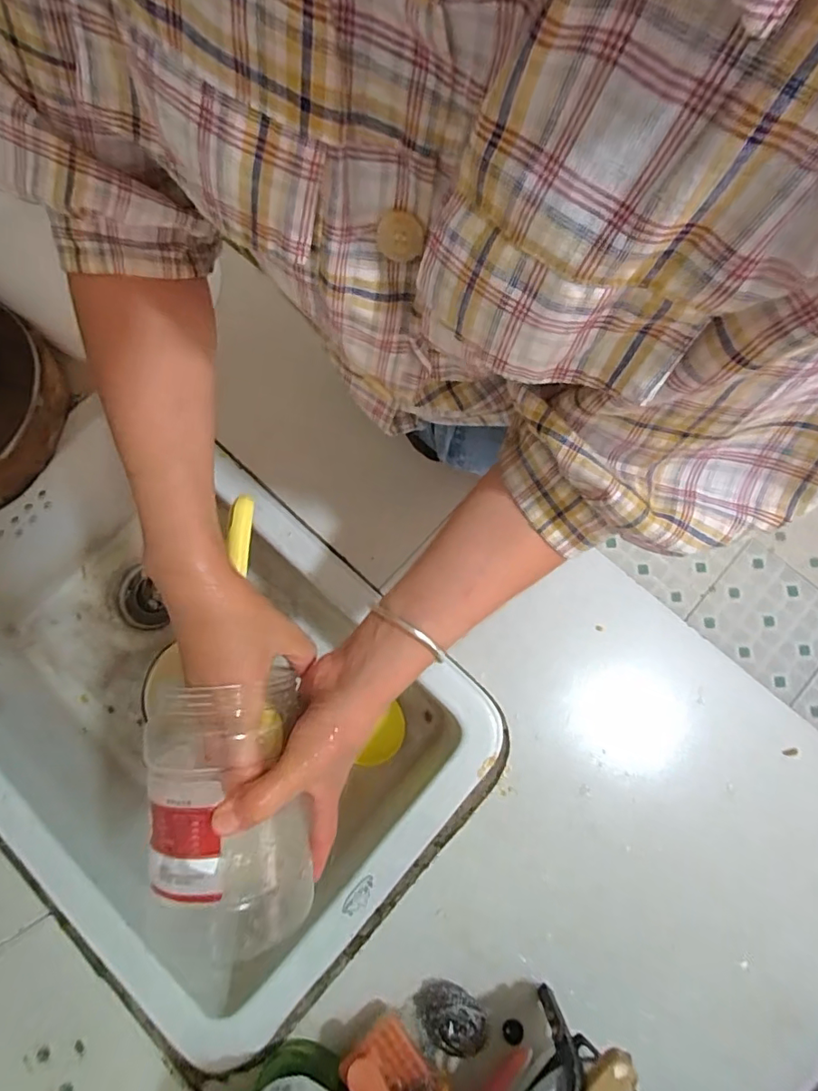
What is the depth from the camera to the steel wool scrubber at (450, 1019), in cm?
43.7
